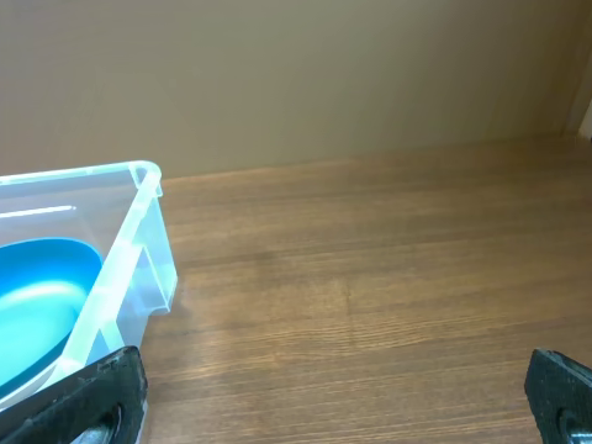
what's the forward distance to the container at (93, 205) from the fingertips along the approach axis
Options: 58 centimetres | 31 centimetres
Answer: 31 centimetres
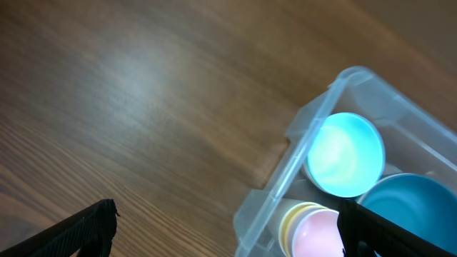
what's the forward distance to the container at (419, 141) from the fingertips along the approach axis
Options: 21 centimetres | 39 centimetres | 138 centimetres | 73 centimetres
Answer: 21 centimetres
